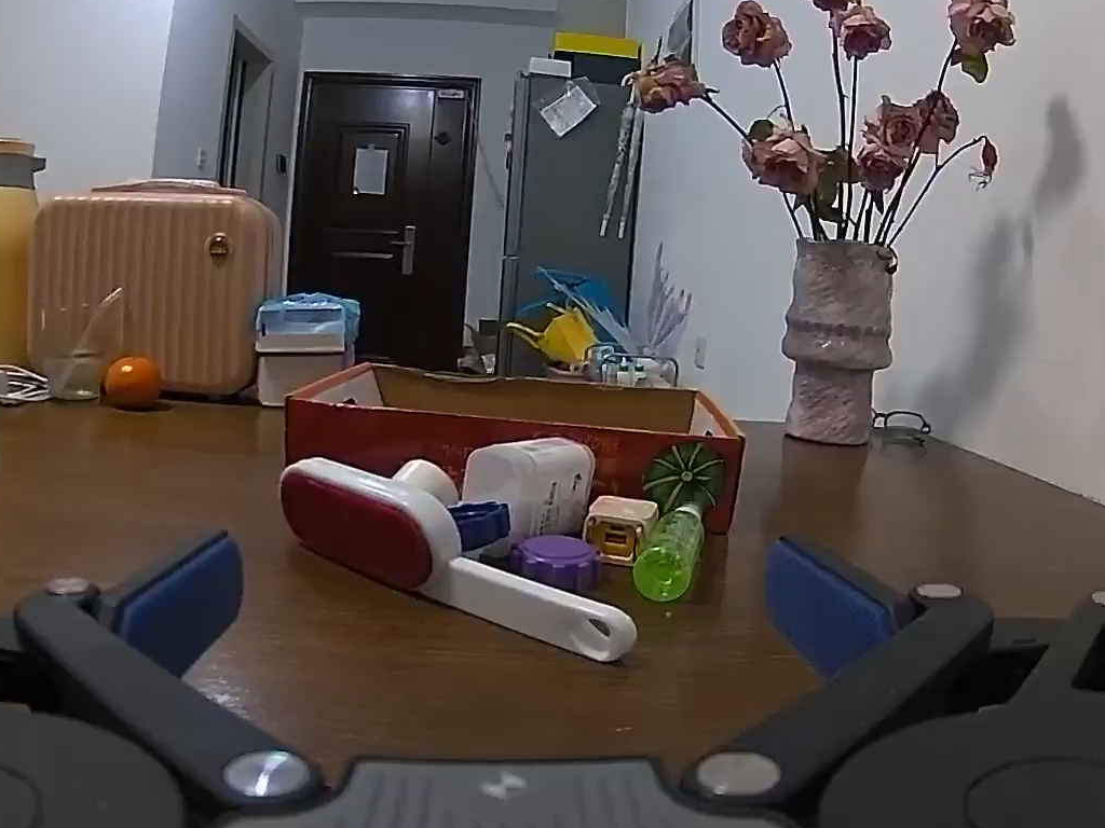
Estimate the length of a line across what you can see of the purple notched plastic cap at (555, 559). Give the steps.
Real size ≈ 4.9 cm
Endpoints: (513, 549), (598, 571)
Size in the image = √((598 − 513)² + (571 − 549)²) = 88 px
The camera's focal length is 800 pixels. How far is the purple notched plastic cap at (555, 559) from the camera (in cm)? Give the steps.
Distance = focal length × real size / size in the image = 800 × 4.9 / 88 = 44.5 cm
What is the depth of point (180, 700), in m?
0.07
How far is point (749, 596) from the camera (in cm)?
42.9
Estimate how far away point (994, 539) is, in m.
0.53
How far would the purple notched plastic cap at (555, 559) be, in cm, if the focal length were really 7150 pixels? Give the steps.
Distance = focal length × real size / size in the image = 7150 × 4.9 / 88 = 398.1 cm
